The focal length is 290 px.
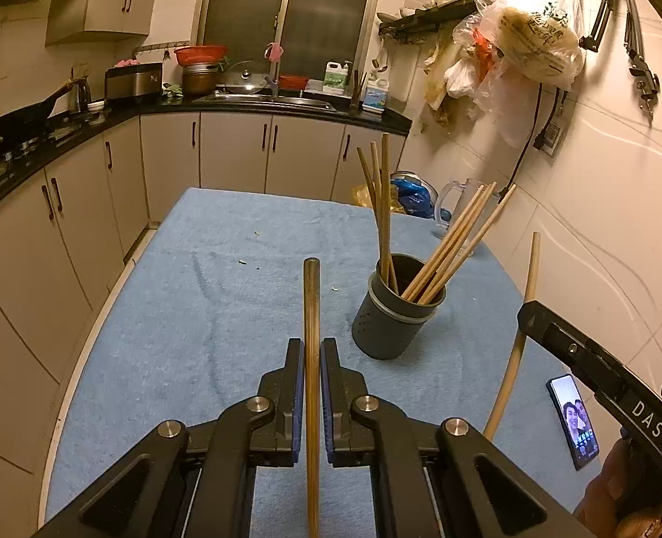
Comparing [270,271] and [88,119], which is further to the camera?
[88,119]

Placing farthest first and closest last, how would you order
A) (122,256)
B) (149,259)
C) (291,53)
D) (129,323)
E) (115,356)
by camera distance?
1. (291,53)
2. (122,256)
3. (149,259)
4. (129,323)
5. (115,356)

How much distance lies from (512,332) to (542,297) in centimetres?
27.3

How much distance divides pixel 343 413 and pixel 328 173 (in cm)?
150.6

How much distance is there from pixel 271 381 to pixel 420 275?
0.254m

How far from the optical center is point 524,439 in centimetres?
25.7

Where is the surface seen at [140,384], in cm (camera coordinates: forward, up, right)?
(22.8, -11.8, -19.1)

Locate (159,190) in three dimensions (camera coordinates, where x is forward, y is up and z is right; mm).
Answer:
(1387, 452, -967)

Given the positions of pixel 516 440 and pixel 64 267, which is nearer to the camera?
pixel 516 440

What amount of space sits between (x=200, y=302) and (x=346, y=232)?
295 mm

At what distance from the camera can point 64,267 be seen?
2.345 feet

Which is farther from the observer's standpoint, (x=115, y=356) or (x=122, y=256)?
(x=122, y=256)

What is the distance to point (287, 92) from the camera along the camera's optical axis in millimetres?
1565

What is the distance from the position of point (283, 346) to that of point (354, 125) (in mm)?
1310

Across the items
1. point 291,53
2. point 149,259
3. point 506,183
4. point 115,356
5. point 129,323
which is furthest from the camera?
point 291,53

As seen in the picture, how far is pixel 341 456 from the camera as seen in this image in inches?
2.52

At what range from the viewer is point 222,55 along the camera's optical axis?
4.180 feet

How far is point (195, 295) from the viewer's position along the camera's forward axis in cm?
33.7

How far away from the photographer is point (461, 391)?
305mm

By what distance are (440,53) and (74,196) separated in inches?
61.81

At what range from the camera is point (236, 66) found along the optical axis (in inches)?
58.57

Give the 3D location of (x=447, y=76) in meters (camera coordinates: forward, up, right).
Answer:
(0.782, 0.668, 0.419)

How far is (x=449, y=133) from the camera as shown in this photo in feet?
3.275
